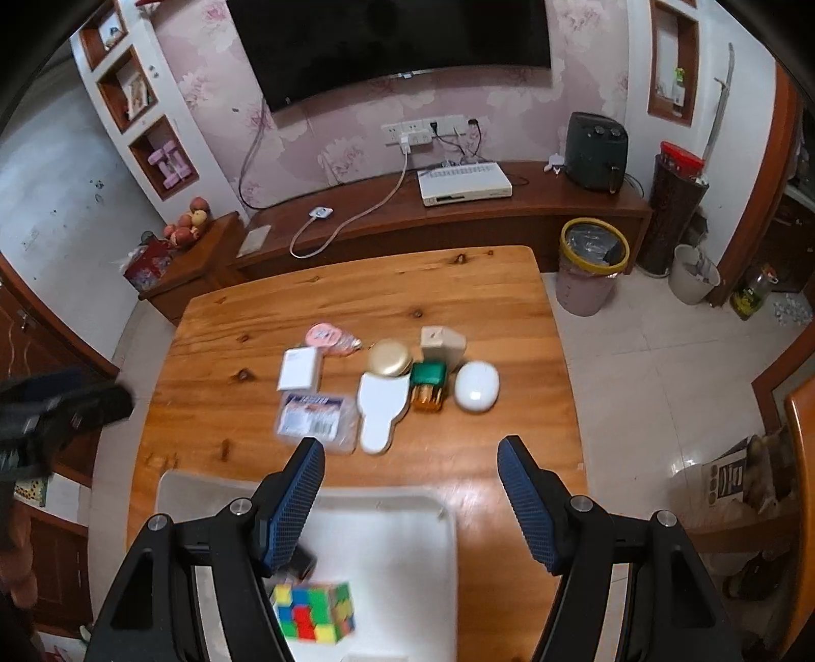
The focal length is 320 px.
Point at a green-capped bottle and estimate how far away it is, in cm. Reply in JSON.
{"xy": [428, 387], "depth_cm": 30.8}
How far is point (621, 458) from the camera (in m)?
0.80
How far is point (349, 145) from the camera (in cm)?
106.1
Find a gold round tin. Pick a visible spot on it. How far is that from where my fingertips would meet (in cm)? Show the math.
Where the fingertips would meet: pixel (415, 446), depth ≈ 12.9 cm
Gold round tin: pixel (390, 356), depth ≈ 35.2 cm
Ahead = object depth − fingertip depth = 35.2 − 12.9 = 22.3 cm
Right of the fingertips ≈ -2.6 cm
Down from the fingertips ≈ -4.0 cm
Distance = √(ahead² + right² + down²) = √(22.3² + (-2.6)² + (-4.0)²) = 22.8 cm
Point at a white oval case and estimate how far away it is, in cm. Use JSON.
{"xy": [477, 385], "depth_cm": 31.0}
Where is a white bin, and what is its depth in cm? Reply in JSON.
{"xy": [407, 549], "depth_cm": 25.7}
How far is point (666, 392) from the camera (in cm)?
86.4
